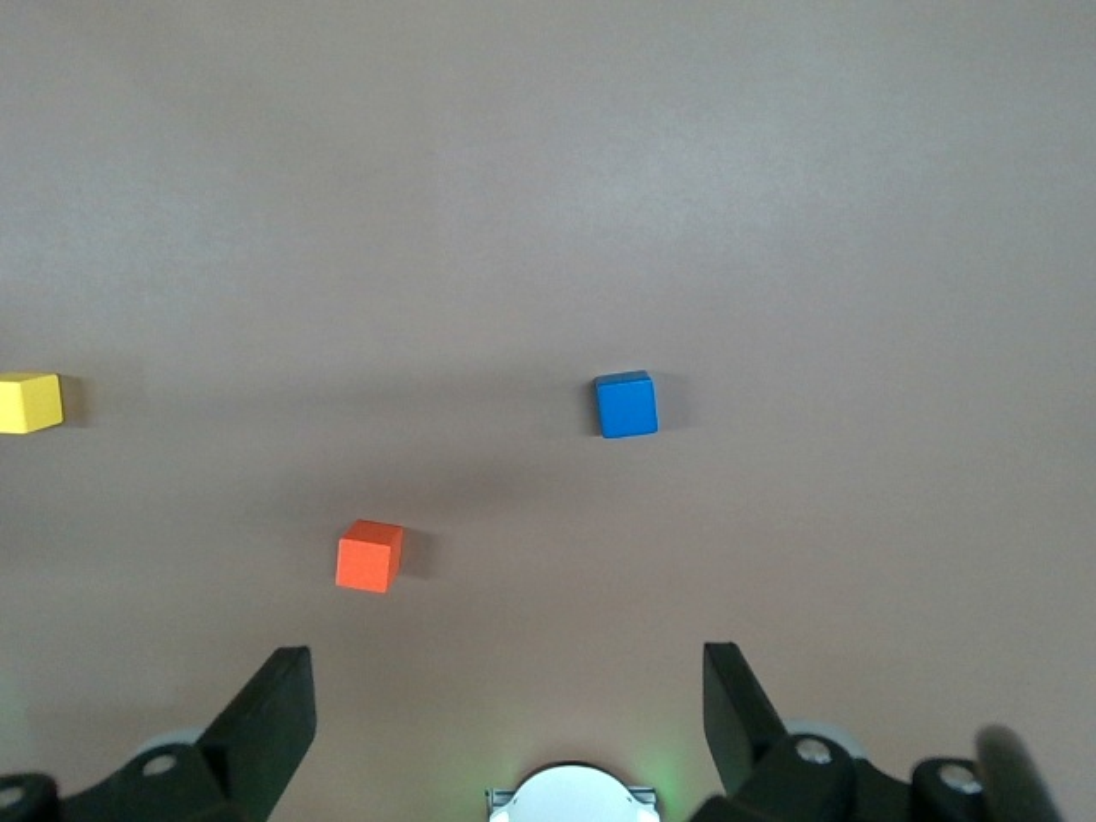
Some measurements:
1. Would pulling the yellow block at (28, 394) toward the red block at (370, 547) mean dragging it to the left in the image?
No
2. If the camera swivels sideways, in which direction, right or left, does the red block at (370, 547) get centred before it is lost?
Left
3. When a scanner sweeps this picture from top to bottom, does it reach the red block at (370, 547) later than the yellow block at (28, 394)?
Yes
